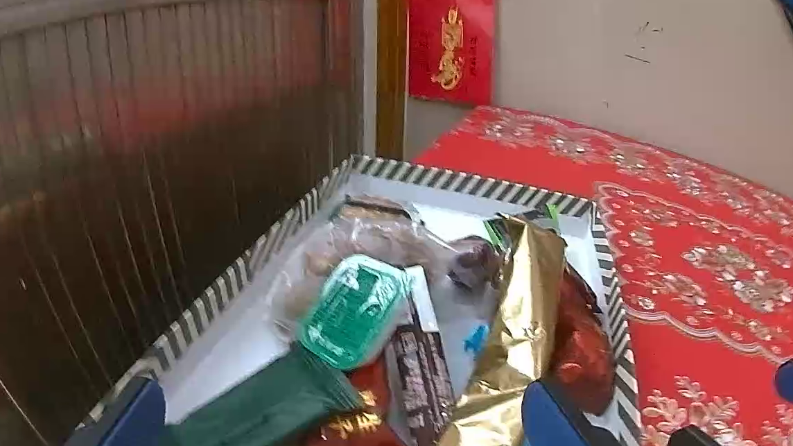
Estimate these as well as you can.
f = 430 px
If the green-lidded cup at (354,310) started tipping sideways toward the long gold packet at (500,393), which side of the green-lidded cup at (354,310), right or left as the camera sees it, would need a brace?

right

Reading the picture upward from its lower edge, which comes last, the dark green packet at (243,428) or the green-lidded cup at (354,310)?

the green-lidded cup

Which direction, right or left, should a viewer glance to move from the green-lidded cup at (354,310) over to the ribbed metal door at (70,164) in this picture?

left

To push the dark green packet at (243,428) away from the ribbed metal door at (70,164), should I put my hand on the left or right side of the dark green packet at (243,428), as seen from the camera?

left

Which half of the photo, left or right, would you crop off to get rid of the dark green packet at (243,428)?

left

